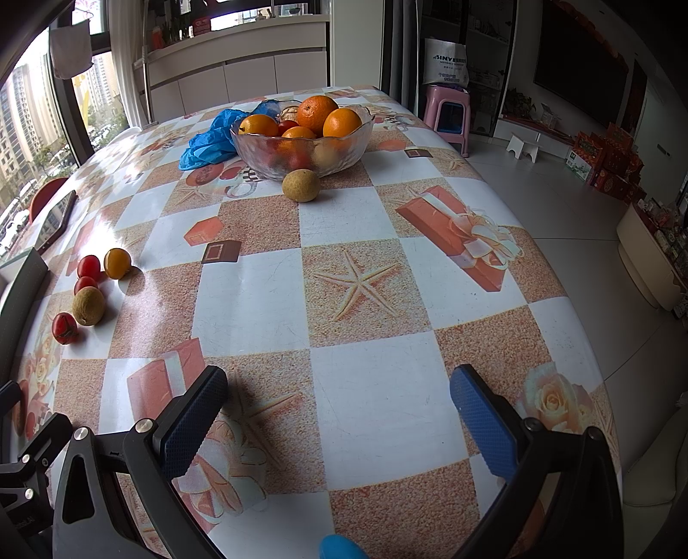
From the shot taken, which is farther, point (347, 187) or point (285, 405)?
point (347, 187)

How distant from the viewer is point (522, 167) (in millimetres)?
1487

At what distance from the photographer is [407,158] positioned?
22.7 cm

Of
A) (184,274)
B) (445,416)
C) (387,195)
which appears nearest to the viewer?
(445,416)

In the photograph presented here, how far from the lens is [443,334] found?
125mm

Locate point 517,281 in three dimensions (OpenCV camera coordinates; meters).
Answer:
(0.113, -0.008, 0.139)

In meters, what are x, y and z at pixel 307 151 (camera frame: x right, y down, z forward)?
(-0.022, -0.102, 0.169)

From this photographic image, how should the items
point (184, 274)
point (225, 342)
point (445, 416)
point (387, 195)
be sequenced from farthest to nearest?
1. point (387, 195)
2. point (184, 274)
3. point (225, 342)
4. point (445, 416)

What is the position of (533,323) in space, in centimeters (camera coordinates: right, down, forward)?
(11.3, 1.7, 12.1)

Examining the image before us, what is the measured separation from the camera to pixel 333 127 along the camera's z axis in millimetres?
181

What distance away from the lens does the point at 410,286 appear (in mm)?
142

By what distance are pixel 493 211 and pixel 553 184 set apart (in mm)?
2115

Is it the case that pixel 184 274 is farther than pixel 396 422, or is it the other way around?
pixel 184 274

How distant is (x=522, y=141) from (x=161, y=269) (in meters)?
2.429

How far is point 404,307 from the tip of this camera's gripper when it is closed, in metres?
0.045

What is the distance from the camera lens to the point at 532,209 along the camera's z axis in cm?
114.8

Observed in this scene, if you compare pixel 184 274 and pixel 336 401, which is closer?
pixel 336 401

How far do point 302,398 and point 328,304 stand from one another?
0.165 feet

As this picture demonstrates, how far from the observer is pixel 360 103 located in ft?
1.168

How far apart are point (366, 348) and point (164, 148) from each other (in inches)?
16.83

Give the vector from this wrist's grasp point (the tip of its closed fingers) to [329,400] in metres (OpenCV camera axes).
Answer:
(-0.005, 0.010, -0.021)

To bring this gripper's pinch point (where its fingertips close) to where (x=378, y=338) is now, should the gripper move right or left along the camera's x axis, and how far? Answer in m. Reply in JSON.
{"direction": "right", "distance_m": 0.019}

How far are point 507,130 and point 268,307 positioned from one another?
2445mm

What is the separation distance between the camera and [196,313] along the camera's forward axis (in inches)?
5.23

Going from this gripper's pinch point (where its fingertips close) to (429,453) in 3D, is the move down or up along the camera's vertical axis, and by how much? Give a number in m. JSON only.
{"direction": "down", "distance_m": 0.031}

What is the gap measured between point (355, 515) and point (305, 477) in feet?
0.087

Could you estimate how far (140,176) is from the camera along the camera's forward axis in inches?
9.76
